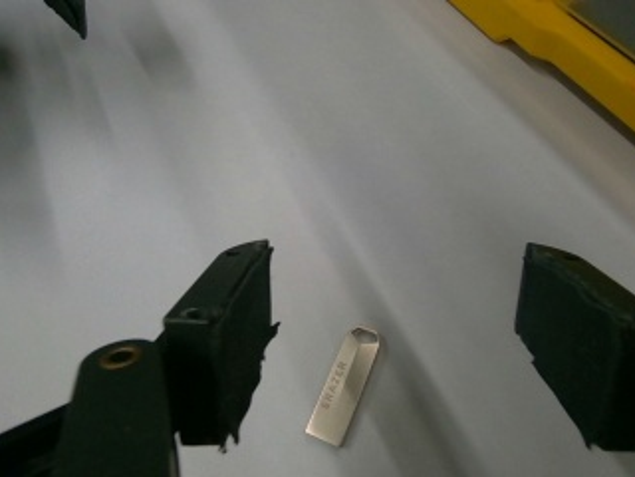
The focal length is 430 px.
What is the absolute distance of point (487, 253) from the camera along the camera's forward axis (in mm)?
158

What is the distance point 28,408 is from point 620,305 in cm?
18.0

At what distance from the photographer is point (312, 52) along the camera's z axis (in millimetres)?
228

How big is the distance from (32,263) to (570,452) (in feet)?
0.689

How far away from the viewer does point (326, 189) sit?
183 mm

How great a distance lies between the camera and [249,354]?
0.274 feet

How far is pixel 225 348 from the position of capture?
0.071m

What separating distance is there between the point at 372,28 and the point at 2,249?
0.204 meters

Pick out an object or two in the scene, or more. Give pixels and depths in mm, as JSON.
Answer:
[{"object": "silver USB stick", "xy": [344, 386], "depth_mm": 142}]

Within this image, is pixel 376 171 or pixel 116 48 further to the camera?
pixel 116 48

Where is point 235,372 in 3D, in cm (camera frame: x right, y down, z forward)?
(-1.4, 2.3, 7.6)

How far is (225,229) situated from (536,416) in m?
0.132

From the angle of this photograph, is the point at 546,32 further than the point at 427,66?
No

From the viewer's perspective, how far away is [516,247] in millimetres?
158

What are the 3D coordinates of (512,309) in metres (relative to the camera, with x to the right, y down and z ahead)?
(0.069, 0.025, 0.147)

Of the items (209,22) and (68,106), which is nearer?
(68,106)

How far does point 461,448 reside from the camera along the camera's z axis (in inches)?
5.07

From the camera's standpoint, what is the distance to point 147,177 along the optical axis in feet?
0.658
